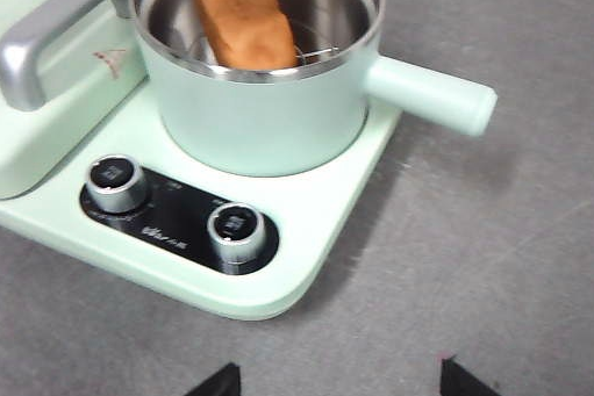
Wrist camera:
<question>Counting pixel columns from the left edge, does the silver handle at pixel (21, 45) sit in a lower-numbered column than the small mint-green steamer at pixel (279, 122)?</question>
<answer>yes</answer>
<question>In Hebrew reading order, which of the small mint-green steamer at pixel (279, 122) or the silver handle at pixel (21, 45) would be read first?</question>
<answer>the small mint-green steamer</answer>
